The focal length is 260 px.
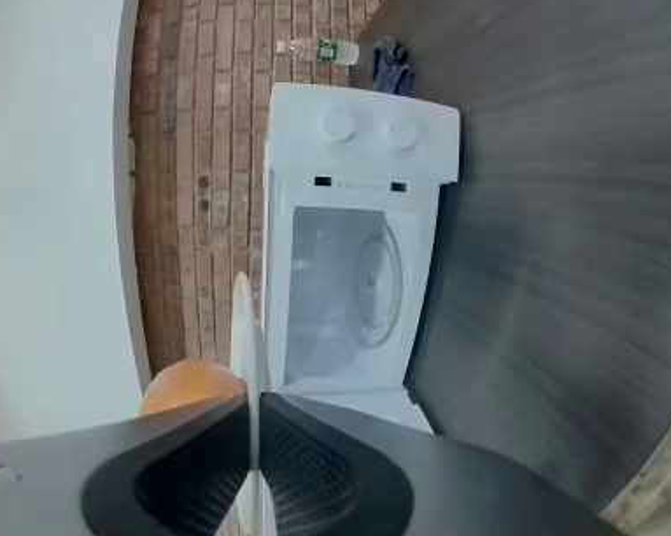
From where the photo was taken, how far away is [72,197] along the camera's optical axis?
19.04 inches

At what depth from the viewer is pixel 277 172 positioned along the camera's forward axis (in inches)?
11.98

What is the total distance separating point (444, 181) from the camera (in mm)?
347

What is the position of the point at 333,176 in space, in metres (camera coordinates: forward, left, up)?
(0.326, -0.001, 0.115)

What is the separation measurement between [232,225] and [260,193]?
0.431 ft

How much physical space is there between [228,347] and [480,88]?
96.1 centimetres

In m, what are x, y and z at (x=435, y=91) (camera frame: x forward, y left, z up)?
(0.380, -0.170, 0.271)

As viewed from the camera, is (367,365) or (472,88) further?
(367,365)

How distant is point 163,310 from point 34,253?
486 millimetres

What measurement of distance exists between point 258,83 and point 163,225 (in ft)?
1.74

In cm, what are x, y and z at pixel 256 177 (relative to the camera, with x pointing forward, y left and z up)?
(74.2, 22.7, 27.4)

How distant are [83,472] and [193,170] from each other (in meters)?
0.82

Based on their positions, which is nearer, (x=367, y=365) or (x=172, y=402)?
(x=172, y=402)

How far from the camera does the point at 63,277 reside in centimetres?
52.8

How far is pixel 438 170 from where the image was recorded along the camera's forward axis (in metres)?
0.33

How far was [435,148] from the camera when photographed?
318mm

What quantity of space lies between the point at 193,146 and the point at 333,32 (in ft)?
1.85

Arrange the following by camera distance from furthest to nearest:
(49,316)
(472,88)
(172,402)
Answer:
(49,316) → (472,88) → (172,402)

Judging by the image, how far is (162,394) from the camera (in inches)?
4.18

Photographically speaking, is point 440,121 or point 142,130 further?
point 142,130

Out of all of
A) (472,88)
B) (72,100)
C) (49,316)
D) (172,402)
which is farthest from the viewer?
(49,316)

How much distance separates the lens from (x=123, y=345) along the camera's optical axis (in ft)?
2.10

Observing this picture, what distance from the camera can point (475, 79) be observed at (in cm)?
29.8
